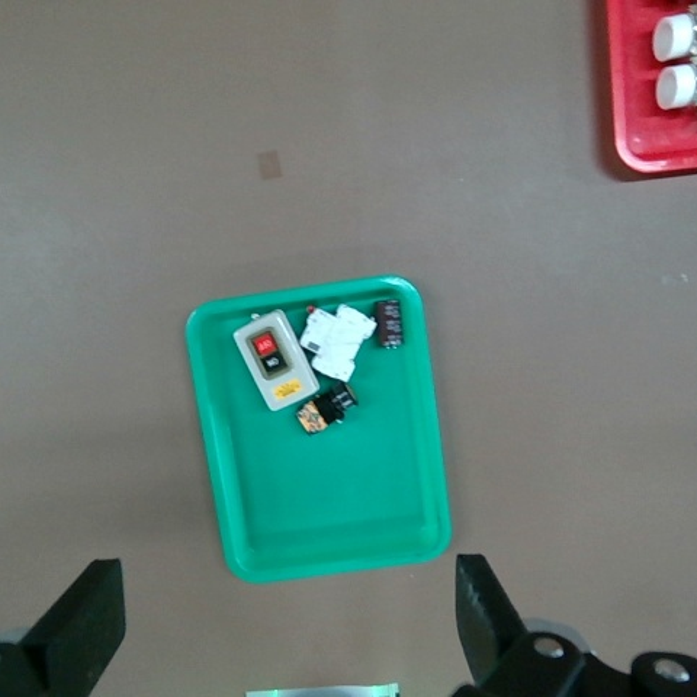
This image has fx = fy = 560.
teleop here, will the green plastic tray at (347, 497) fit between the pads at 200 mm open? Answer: nope
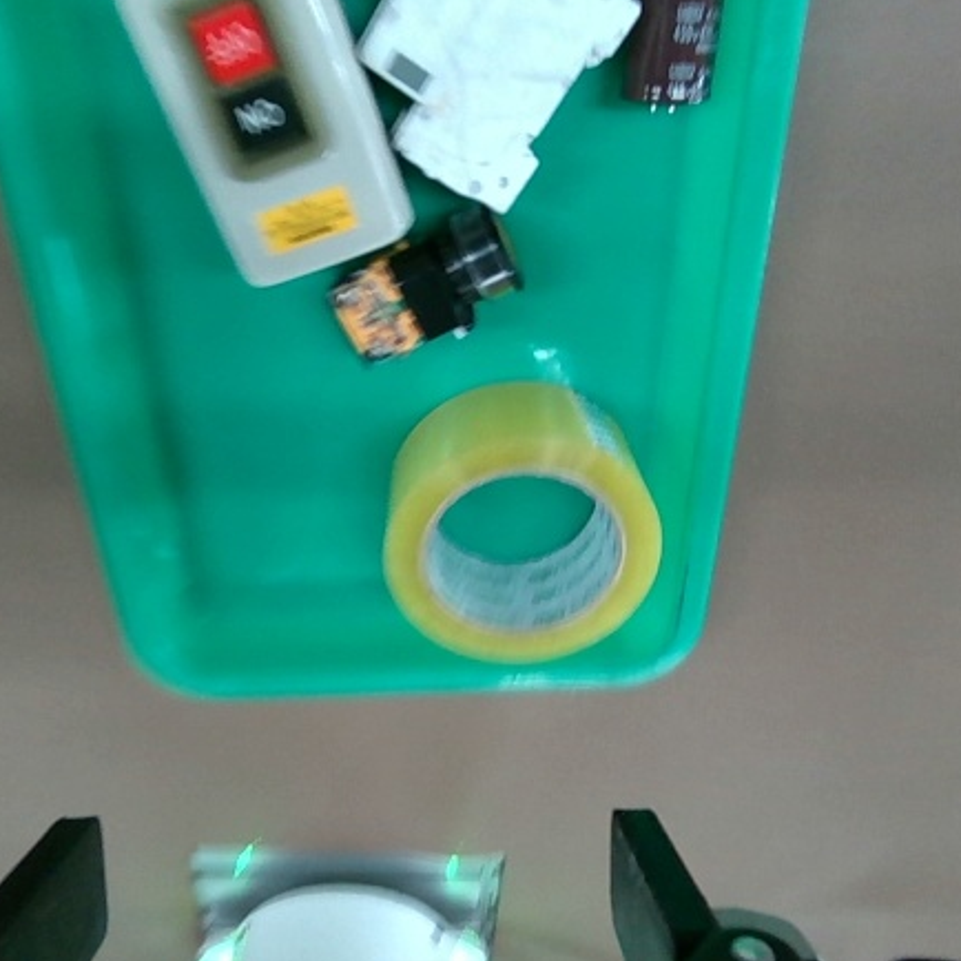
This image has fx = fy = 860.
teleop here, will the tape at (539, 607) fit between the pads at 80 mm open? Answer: nope
